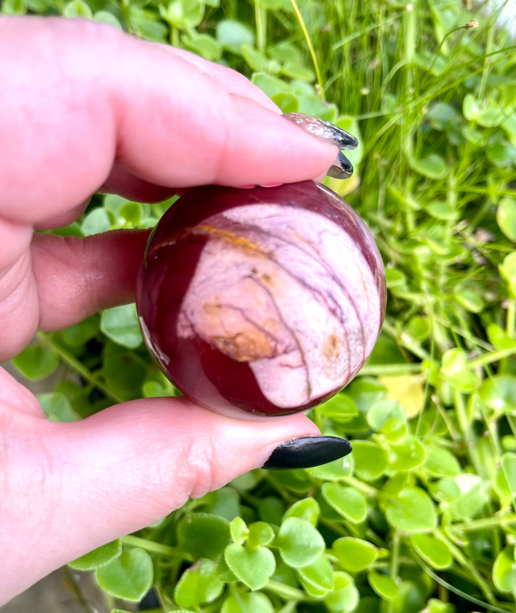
### Is the mookaite jasper sphere at [261, 297]'s width under 10 cm? Write 1 for yes and 0 for no.
1

### Looking at this photo, what's the depth of the mookaite jasper sphere at [261, 297]? Tell me briefly.
The range from the camera to the mookaite jasper sphere at [261, 297] is 15.3 cm.

